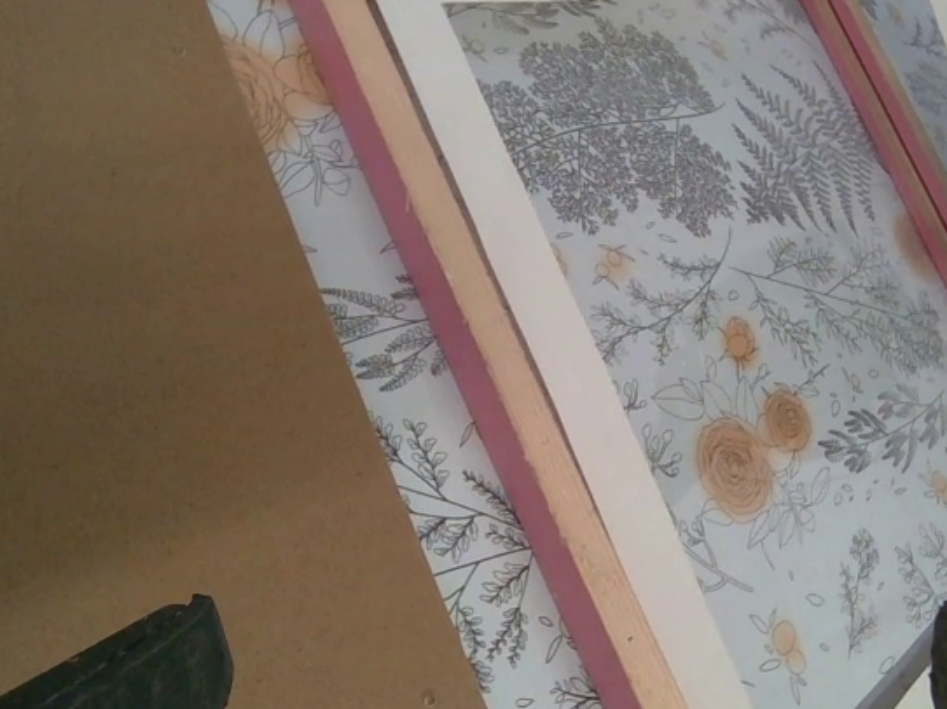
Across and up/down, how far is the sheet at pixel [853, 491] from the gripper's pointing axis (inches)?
Right by 5 inches / down by 5 inches.
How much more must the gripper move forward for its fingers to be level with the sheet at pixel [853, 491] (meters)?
~0.20 meters.
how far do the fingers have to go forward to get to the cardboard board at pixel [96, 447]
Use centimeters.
~8 centimeters.
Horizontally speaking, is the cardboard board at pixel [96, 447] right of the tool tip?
No.
